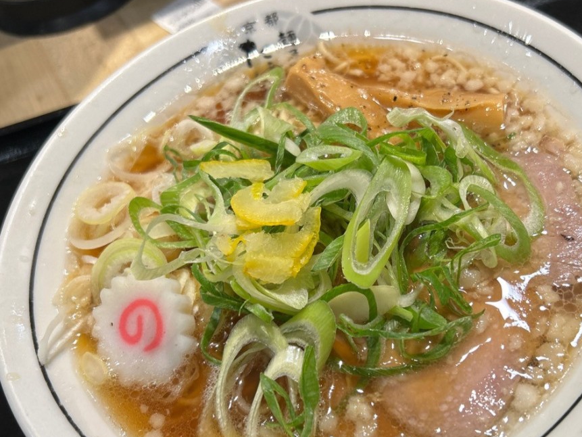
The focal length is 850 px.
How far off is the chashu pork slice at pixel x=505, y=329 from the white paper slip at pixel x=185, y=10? 9.8 in
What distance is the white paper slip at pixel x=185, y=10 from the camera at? 16.4 in
